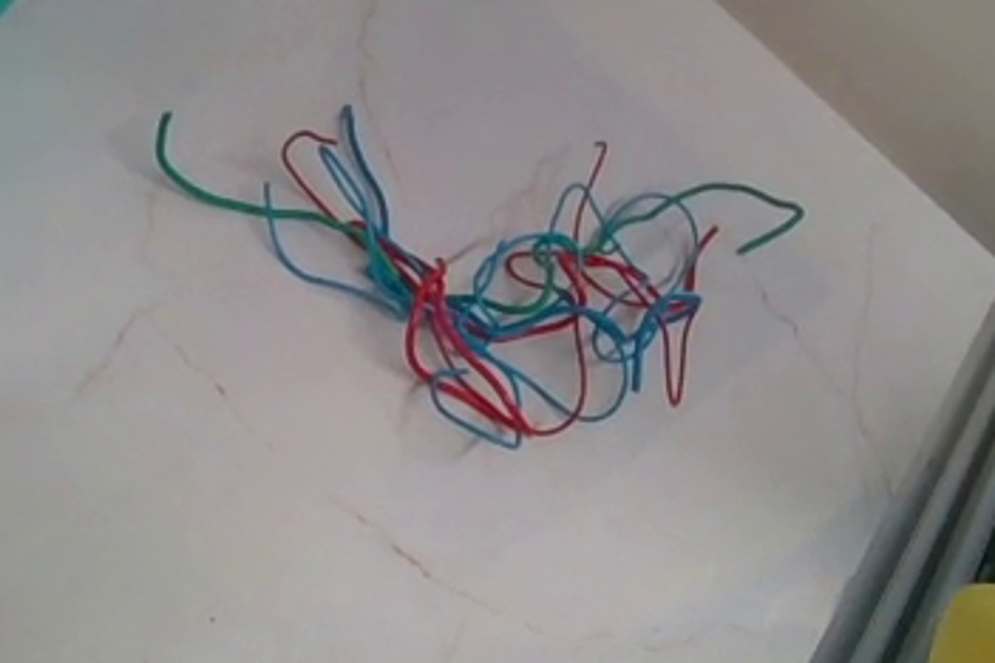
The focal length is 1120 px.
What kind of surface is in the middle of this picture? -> It is a pale, whitish surface with thin brownish, marble-like veins.
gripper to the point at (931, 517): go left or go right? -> right
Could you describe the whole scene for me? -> A messy tangle of red, blue and green wire-like strands lies on a pale, marble-patterned surface, with several loose ends sticking out. Grey bar-like edges run along the lower right, next to part of a yellow object in the corner. A plain beige area shows beyond the surface at the upper right.
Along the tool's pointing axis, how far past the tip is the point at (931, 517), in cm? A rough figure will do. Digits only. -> 29
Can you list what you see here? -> There is a tangle of thin wire-like strands, a grey bar-like edge at the right, a yellow object in the lower right corner and a bit of teal at the upper left corner.
